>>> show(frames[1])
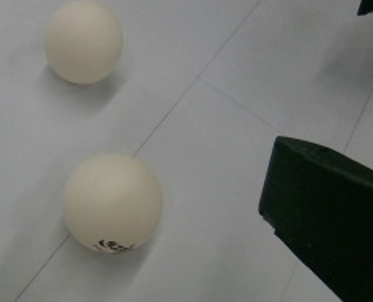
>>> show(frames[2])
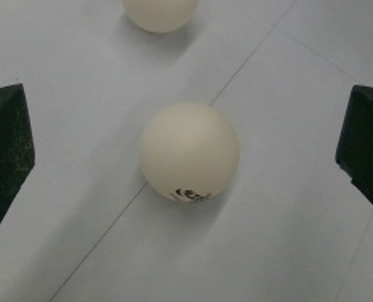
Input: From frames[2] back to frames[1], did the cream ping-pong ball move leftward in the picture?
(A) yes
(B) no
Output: A
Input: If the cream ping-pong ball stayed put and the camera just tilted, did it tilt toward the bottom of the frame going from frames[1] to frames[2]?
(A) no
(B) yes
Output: B
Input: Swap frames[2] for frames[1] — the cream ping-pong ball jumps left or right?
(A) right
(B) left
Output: B
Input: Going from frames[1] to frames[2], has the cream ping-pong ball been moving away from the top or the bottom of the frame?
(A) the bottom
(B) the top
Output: A
